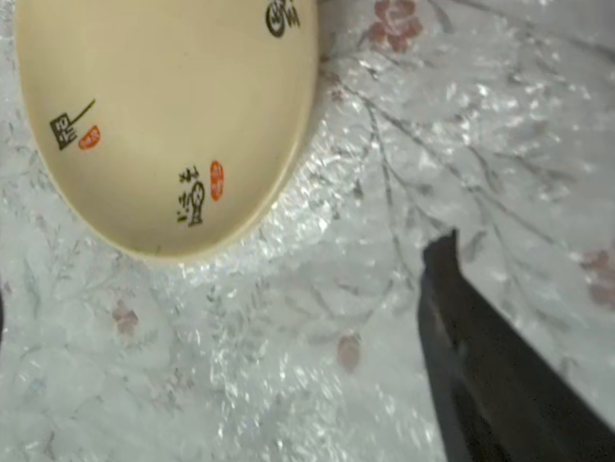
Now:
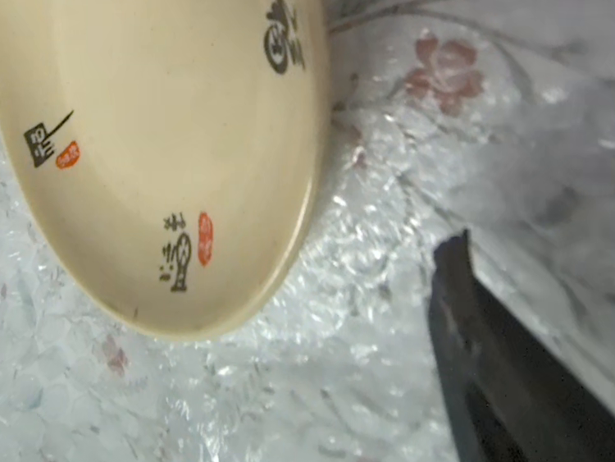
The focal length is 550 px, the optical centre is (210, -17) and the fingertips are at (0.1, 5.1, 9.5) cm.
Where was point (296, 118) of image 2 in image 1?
[292, 69]
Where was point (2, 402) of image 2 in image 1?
[13, 396]
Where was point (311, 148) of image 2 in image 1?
[304, 90]
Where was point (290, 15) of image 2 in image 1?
out of view
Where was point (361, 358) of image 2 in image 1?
[341, 249]
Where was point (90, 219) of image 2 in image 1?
[112, 187]
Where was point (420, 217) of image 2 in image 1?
[382, 129]
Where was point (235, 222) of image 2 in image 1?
[242, 163]
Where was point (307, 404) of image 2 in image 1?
[299, 304]
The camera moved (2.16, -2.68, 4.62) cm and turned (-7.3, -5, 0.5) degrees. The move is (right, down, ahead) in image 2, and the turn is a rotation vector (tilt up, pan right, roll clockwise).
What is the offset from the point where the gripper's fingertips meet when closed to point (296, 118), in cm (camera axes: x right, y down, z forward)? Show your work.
Same point in image 1: (292, 69)
Lens distortion: small
With the camera's turn undone = (292, 69) rotated by (7.3, 5, -0.5) degrees = (341, -2)
Shift in y = -2 − 118 = -120 px
Pixels from centre = -2 − (-17) = 15 px
Depth = (focal length × move down − pixels from centre × move ahead) / shift = (550 × (-2.68) − 15 × 4.62) / (-120) = (-1474 − 69.3) / (-120) = -1543.3 / (-120) = 12.9 cm
Right of the camera ≈ 2.0 cm
Down from the camera ≈ 2.9 cm
Offset = (right, down, depth) − fingertips = (2.0, 2.9, 12.9) − (0.1, 5.1, 9.5) = (1.9, -2.2, 3.4) cm
Would the fingertips close on that exact spot? no
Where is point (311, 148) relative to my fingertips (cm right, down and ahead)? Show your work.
Same point in image 1: (304, 90)
Lens distortion: small
With the camera's turn undone = (304, 90) rotated by (7.3, 5, -0.5) degrees = (353, 19)
Shift in y = 19 − 148 = -129 px
Pixels from centre = 19 − (-17) = 36 px
Depth = (focal length × move down − pixels from centre × move ahead) / shift = (550 × (-2.68) − 36 × 4.62) / (-129) = (-1474 − 166.32) / (-129) = -1640.32 / (-129) = 12.7 cm
Right of the camera ≈ 2.3 cm
Down from the camera ≈ 3.5 cm
Offset = (right, down, depth) − fingertips = (2.3, 3.5, 12.7) − (0.1, 5.1, 9.5) = (2.2, -1.6, 3.2) cm
Would the fingertips close on that exact spot? no
